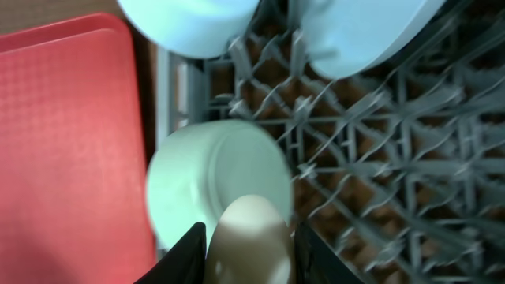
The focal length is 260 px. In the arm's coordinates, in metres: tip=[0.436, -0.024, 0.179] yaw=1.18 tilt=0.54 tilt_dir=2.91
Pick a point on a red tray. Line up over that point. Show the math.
Red tray: pixel (76, 237)
Going straight down, the gripper lands at: (249, 235)
Gap right in the picture ≈ -0.229 m
Gap up in the picture ≈ -0.058 m
Picture right, in the arm's axes = (cos(yaw), sin(yaw)) = (cos(1.18), sin(1.18)) = (0.381, 0.925)
Picture up, in the arm's axes = (-sin(yaw), cos(yaw)) = (-0.925, 0.381)
Move = gap right * picture right + gap up * picture up = -0.229 * (0.381, 0.925) + (-0.058) * (-0.925, 0.381) = (-0.034, -0.234) m
New position = tip + move = (0.436, -0.024) + (-0.034, -0.234) = (0.402, -0.258) m
Length of the move = sqrt((-0.034)^2 + (-0.234)^2) = 0.236 m
Lined up before moving (within 0.02 m)? 0.236 >= 0.02, so no
